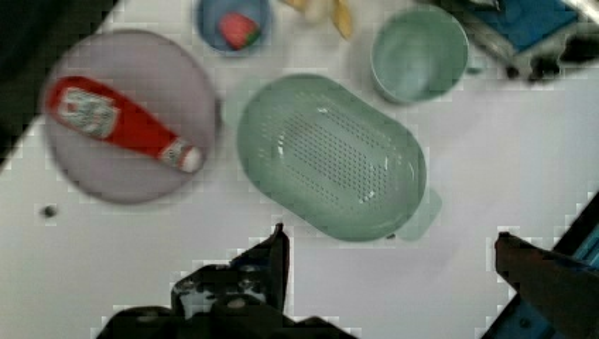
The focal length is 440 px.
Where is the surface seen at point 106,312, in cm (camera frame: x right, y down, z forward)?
(-28.2, 21.0, 61.9)

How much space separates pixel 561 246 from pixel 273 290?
0.636 meters

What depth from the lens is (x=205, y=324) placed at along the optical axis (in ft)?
0.333

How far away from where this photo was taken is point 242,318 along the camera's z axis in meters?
0.096

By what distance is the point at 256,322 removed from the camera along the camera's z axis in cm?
9.5

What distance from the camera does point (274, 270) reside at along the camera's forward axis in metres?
0.126

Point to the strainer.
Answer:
(329,156)

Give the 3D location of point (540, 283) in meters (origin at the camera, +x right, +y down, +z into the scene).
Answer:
(0.076, 0.038, 0.142)

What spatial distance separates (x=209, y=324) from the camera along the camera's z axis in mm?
101

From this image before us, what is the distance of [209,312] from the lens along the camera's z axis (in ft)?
0.349

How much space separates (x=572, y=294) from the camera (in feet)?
0.407

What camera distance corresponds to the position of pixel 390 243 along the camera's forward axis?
2.027ft
